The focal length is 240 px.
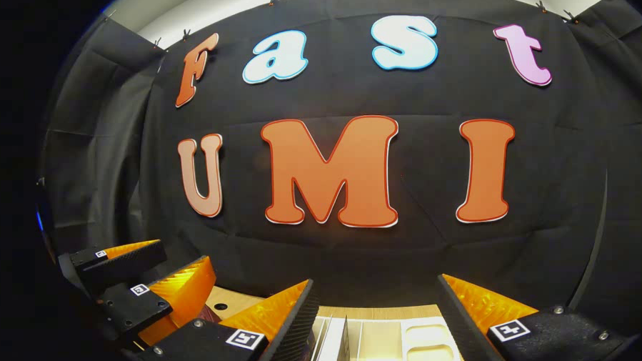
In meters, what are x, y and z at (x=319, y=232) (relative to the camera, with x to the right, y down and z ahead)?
(-0.002, 0.051, 0.202)

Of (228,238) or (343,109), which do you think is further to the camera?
(228,238)

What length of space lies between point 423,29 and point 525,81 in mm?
109

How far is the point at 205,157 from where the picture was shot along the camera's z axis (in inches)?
9.44

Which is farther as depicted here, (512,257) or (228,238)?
(228,238)

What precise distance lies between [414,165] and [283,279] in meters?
0.19

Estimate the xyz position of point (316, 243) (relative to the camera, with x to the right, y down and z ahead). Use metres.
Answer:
(-0.006, 0.064, 0.207)

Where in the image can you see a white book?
[335, 354]

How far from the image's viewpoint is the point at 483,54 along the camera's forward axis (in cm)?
14.5

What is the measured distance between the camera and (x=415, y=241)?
0.18 m

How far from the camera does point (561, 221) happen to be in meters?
0.14

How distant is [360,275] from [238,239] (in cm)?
13.7

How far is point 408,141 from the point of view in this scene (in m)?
0.17

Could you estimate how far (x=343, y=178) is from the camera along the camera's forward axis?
7.33 inches

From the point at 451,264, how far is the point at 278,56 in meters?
0.28

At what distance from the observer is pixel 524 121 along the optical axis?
13.9cm

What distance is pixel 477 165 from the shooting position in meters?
0.16
